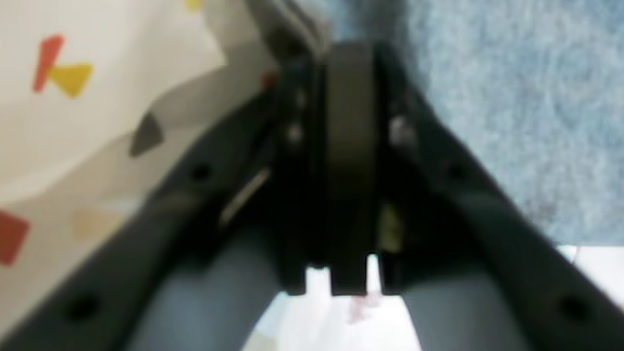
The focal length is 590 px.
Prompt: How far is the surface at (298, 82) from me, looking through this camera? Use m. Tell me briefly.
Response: Approximately 0.10 m.

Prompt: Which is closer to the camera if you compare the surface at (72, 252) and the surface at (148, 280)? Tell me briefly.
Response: The surface at (148, 280) is in front.

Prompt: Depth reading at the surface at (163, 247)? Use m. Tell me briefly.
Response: 0.07 m, roughly.

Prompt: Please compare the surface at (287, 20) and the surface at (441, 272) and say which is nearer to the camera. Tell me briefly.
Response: The surface at (441, 272) sits closer.

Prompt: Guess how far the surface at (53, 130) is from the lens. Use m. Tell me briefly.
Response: About 0.10 m from the camera.

